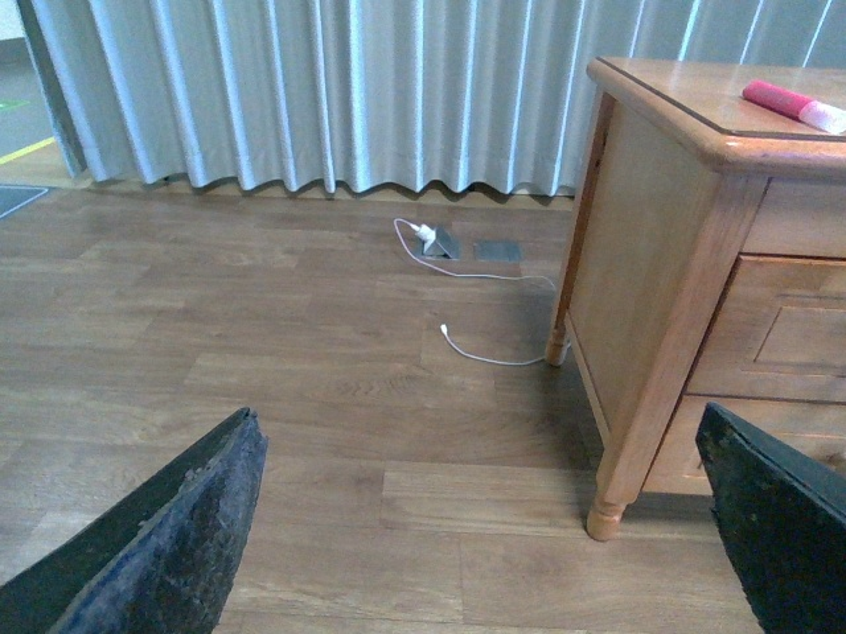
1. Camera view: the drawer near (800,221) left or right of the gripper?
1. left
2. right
2
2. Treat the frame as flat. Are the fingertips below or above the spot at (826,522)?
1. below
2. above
2
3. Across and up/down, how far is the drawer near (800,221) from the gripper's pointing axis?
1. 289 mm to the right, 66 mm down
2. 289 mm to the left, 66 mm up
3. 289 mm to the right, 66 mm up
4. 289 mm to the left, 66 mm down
1
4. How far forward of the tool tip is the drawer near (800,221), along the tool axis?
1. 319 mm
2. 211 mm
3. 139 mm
1
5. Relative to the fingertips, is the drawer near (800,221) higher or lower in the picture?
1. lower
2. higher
2
